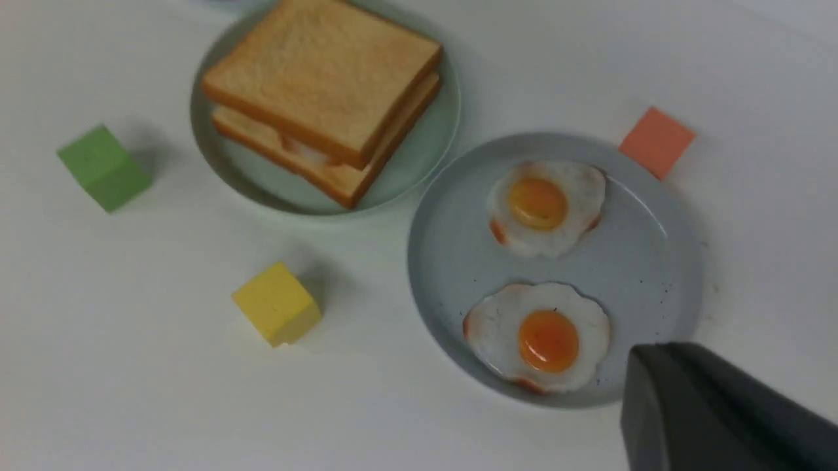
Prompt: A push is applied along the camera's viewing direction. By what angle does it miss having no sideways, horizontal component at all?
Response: 24 deg

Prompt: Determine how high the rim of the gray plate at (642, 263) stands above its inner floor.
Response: 1.5 centimetres

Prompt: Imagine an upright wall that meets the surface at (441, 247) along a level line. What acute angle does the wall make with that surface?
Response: 79 deg

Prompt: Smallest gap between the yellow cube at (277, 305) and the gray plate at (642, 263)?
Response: 5.8 centimetres

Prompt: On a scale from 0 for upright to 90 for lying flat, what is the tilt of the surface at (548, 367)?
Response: 74 deg

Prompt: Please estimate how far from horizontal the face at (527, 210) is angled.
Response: 8 deg

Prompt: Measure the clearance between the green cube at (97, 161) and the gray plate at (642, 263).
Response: 18.0 centimetres

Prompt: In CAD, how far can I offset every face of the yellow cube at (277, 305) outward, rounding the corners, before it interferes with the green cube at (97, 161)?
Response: 11.4 centimetres

